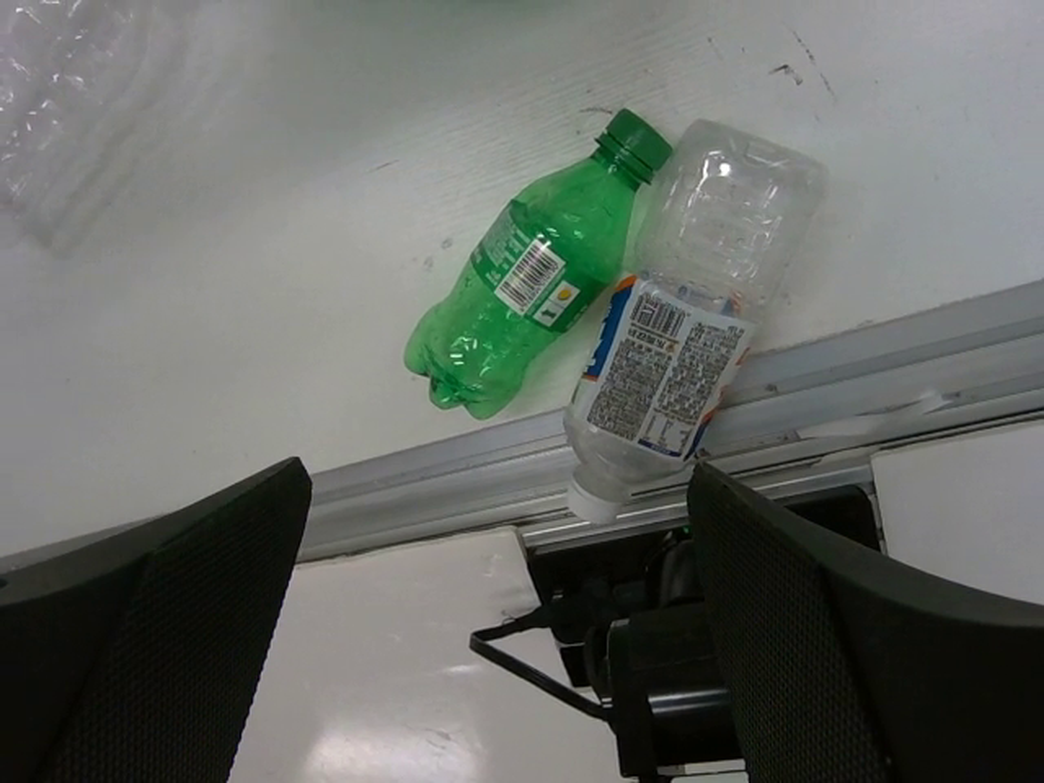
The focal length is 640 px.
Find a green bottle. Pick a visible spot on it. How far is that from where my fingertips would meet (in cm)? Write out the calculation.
Where the fingertips would meet: pixel (495, 472), depth: about 14.9 cm
Green bottle: pixel (548, 253), depth: about 27.6 cm
Forward = object depth - fingertip depth = 27.6 - 14.9 = 12.7 cm
Right of the fingertips: about 1.8 cm
Down from the fingertips: about -8.0 cm
Distance = sqrt(forward^2 + right^2 + down^2) = sqrt(12.7^2 + 1.8^2 + (-8.0)^2) = 15.1 cm
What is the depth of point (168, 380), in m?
0.41
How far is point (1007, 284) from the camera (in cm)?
29.9
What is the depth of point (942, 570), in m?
0.34
